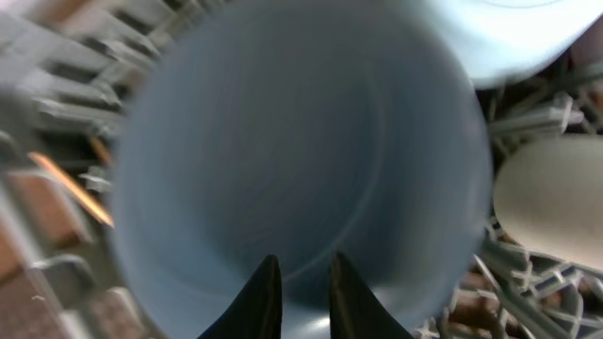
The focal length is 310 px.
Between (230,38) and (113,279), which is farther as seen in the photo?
(113,279)

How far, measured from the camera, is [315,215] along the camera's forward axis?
116 mm

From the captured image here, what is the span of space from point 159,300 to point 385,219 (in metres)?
0.098

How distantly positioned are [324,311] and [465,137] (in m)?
0.082

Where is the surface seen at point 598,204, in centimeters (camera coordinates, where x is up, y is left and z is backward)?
(-1.7, -13.9, -14.0)

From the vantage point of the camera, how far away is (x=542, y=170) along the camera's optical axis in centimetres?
16.9

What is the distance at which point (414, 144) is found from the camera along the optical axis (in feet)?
0.377

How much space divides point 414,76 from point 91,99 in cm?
26.3

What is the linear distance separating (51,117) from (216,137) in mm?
190

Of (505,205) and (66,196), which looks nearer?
(505,205)

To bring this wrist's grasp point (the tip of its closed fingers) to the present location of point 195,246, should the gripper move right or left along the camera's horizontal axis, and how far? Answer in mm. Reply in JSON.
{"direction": "left", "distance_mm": 42}

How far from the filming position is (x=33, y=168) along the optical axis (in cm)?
19.9

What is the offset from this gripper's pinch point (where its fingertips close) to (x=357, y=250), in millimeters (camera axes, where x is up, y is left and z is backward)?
(5, -22, -17)

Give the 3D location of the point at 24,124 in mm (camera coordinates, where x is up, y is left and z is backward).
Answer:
(30, 192, -212)

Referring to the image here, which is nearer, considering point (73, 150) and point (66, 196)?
point (66, 196)

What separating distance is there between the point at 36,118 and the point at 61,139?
0.071 ft

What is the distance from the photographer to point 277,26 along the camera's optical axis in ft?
0.416

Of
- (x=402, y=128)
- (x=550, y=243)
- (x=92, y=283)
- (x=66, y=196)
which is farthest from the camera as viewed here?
(x=66, y=196)

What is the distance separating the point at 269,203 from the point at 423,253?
59 mm

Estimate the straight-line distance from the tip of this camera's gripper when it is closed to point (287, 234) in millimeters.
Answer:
24

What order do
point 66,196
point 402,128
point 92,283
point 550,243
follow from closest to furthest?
point 402,128 → point 550,243 → point 92,283 → point 66,196

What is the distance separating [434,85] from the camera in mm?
117

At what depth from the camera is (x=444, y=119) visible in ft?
0.378

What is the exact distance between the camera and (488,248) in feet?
0.692

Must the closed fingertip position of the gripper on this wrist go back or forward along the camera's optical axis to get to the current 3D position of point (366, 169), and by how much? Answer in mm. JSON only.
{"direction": "forward", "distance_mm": 21}

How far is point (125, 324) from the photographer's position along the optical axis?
273 millimetres

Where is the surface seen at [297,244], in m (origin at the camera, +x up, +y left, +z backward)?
(-0.029, 0.001, -0.115)
